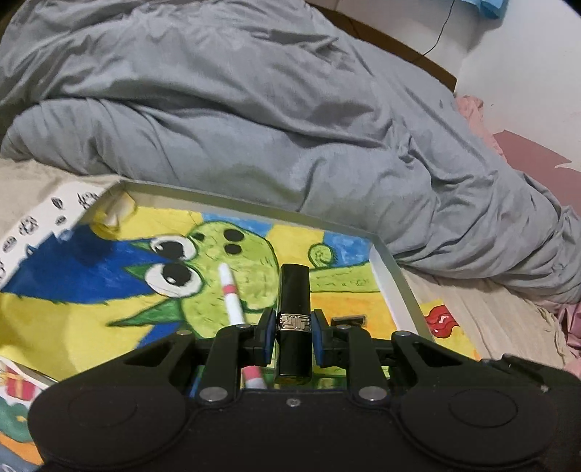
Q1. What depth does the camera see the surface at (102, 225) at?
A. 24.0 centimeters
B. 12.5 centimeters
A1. A.

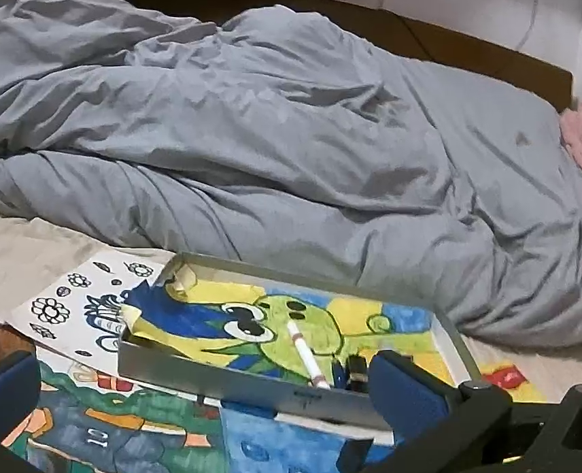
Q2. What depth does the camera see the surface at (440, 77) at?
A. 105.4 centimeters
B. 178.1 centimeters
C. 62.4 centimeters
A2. A.

